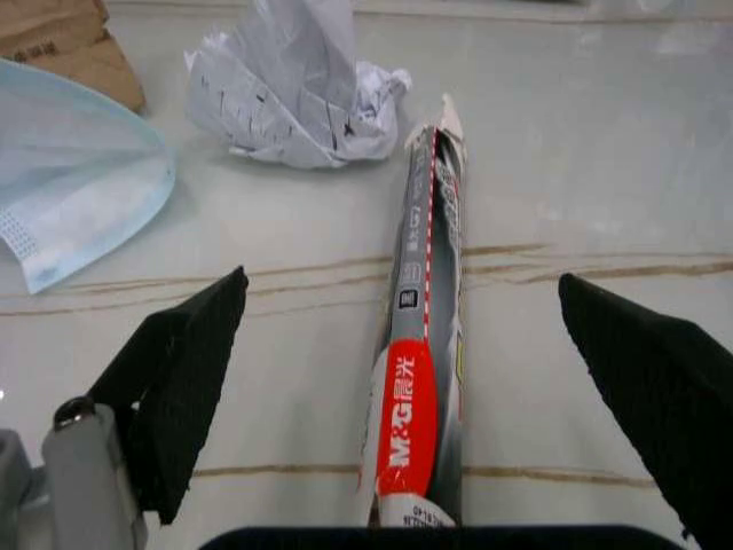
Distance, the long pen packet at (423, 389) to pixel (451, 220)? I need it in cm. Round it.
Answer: 7
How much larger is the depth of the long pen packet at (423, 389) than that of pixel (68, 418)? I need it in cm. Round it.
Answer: 5
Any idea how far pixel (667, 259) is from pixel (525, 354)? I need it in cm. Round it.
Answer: 9
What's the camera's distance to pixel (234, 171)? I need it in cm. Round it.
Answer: 23
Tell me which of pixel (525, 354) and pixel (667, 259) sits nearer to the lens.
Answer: pixel (525, 354)
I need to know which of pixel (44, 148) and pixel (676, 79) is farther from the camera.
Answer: pixel (676, 79)
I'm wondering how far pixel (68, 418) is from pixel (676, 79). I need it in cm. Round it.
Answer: 40
